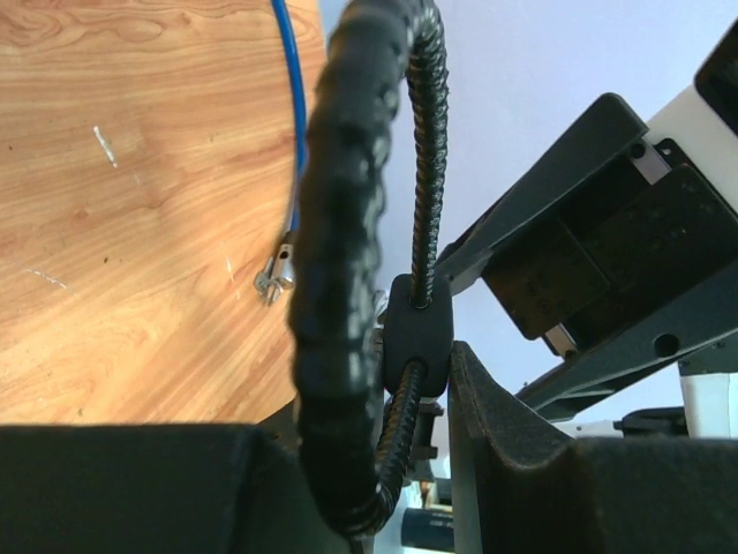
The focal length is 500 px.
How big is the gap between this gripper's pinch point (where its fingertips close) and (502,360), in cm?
73.5

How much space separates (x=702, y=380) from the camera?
1.025 feet

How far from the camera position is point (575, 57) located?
618 mm

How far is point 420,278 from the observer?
0.12 meters

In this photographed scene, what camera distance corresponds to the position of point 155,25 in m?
0.37

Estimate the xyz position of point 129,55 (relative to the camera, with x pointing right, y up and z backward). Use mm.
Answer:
(-157, 146, -344)

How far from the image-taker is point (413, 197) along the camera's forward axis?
2.501ft

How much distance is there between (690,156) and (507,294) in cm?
9.4

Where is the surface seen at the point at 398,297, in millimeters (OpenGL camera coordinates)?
(8, -6, -137)

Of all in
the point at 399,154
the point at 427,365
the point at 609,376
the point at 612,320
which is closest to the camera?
the point at 427,365

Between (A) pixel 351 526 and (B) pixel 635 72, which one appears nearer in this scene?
(A) pixel 351 526

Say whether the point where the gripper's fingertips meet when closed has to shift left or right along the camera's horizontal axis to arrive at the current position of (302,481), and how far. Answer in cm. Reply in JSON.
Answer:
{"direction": "left", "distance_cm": 2.1}

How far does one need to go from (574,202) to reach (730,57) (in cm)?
7.3

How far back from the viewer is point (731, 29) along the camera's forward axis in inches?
5.96

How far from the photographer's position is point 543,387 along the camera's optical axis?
173 millimetres

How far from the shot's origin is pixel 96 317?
321 mm

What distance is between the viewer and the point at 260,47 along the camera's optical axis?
491 millimetres

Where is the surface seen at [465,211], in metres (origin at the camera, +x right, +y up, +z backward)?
(0.148, 0.099, -0.750)

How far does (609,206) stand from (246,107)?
36.9 cm

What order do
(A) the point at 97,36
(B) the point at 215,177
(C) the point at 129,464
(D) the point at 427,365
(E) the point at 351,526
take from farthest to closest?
1. (B) the point at 215,177
2. (A) the point at 97,36
3. (D) the point at 427,365
4. (E) the point at 351,526
5. (C) the point at 129,464

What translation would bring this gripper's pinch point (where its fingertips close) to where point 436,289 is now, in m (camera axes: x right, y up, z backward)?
(0.004, 0.017, 0.011)

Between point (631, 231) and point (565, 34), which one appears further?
point (565, 34)

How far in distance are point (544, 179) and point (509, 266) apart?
0.05 m

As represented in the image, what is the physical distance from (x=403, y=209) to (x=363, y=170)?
730 mm

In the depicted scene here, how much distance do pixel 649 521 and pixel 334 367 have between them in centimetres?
3.1

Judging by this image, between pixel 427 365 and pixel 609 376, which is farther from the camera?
pixel 609 376

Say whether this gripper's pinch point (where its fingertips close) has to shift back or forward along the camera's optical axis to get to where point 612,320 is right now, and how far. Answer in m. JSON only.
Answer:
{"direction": "forward", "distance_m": 0.054}
